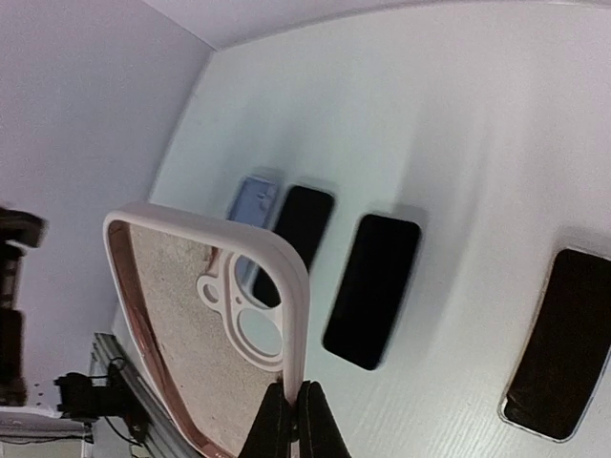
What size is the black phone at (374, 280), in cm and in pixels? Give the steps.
True size ≈ 14.5 cm
Edge pixels: (349, 360), (394, 218)
Size in the image = √((394 − 349)² + (360 − 218)²) = 149 px
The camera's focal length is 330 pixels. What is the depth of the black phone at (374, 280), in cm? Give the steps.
Depth = focal length × true size / size in the image = 330 × 14.5 / 149 = 32.1 cm
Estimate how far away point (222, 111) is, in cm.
57.3
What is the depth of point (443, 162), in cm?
29.6
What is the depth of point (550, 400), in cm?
17.9
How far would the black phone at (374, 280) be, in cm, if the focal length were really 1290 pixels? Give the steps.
Depth = focal length × true size / size in the image = 1290 × 14.5 / 149 = 125.5 cm
